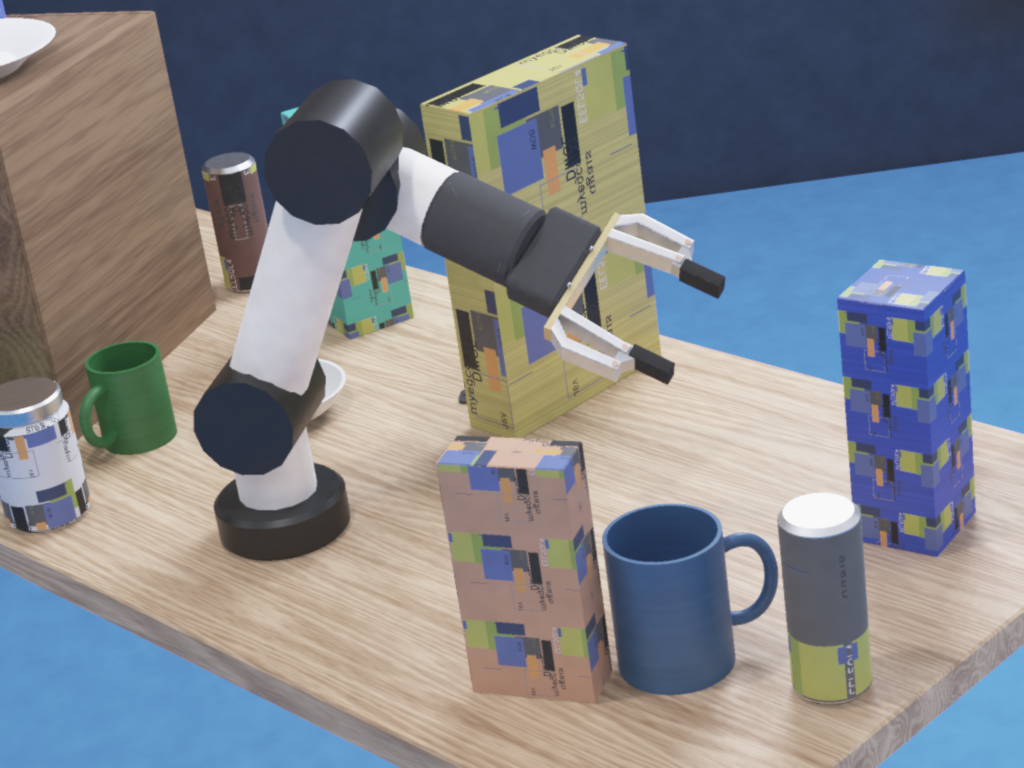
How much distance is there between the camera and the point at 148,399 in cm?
189.5

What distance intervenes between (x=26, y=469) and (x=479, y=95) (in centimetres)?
47.2

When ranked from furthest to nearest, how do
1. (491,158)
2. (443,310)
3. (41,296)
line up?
1. (443,310)
2. (41,296)
3. (491,158)

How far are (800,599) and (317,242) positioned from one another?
1.469 feet

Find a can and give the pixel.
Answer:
[825,598]

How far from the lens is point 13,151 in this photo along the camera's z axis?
1.842 meters

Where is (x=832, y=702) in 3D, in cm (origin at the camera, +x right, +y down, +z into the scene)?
(20.9, 20.8, 143.2)

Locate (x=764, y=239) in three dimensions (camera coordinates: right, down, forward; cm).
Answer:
(46.8, -26.8, 407.7)

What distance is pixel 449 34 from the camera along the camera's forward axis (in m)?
4.157

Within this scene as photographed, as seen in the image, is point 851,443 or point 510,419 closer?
point 851,443

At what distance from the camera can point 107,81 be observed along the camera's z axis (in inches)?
77.78

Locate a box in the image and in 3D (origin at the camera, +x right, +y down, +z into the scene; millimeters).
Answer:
(526,567), at (10, 120, 1443)

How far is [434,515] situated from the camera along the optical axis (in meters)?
1.741

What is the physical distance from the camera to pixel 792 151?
14.054 feet

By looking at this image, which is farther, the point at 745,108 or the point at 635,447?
the point at 745,108

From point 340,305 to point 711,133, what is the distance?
2.303 m

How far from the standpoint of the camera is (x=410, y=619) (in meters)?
1.604

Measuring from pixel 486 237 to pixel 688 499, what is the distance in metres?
0.272

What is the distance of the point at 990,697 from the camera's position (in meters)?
2.688
